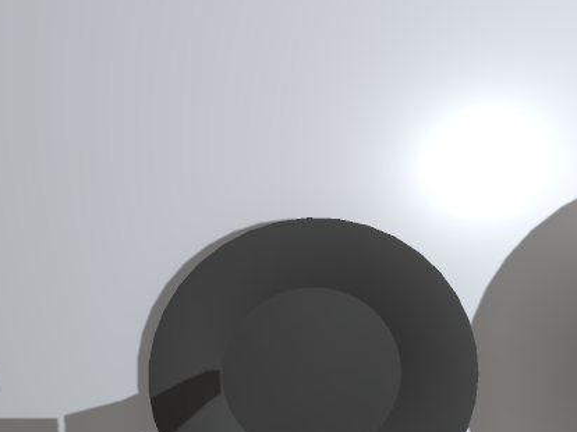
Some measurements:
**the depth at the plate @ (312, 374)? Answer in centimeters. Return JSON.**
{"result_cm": 25.2}

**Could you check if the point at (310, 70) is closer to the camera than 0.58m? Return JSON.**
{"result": true}

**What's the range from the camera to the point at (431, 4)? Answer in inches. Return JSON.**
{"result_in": 9.9}

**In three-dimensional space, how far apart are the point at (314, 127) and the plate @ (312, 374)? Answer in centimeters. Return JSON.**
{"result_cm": 13.1}

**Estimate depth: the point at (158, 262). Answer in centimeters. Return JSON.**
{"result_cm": 24.9}

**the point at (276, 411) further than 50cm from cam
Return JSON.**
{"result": false}

